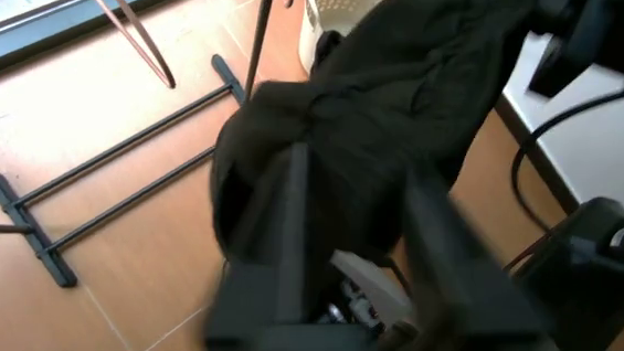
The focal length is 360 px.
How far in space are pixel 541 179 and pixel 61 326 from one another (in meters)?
1.855

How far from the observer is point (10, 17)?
110.7 centimetres

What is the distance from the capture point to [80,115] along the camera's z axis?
3.828 ft

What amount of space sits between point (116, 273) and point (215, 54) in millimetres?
796

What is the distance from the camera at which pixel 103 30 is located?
48.62 inches

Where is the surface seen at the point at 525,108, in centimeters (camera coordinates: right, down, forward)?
(88.8, -27.8, 146.1)

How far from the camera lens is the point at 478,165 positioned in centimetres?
148.9

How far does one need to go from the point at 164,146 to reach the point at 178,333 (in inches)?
23.65

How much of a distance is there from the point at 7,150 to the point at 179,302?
0.696 m

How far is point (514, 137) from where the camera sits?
155.6 centimetres

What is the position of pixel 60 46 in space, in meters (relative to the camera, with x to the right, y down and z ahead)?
(-0.829, -0.425, 1.191)

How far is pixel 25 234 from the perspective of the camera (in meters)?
1.048

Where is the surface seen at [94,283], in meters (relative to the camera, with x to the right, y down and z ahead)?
(-0.654, 0.325, 1.099)

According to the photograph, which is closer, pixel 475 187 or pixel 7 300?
pixel 7 300

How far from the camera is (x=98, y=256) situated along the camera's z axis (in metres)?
1.113

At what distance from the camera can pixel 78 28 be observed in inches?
46.47

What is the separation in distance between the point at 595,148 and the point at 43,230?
6.212 feet

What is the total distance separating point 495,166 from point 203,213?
1.191 m

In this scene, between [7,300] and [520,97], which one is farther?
[520,97]

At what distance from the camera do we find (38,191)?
1.087m
